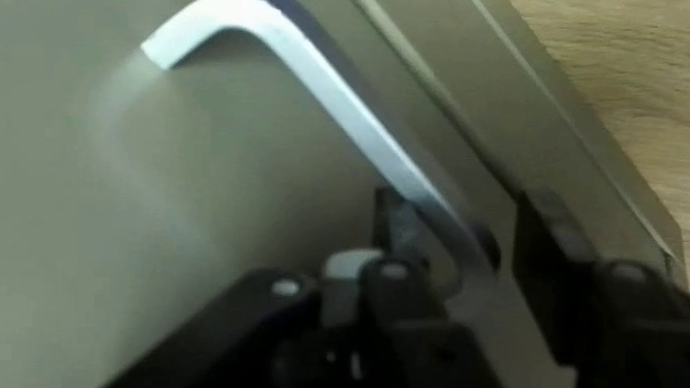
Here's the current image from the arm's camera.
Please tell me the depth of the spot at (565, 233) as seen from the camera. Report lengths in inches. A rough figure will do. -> Around 6 inches.
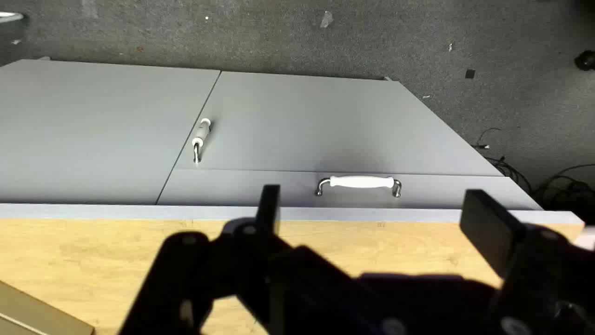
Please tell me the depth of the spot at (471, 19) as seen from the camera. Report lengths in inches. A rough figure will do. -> Around 52 inches.
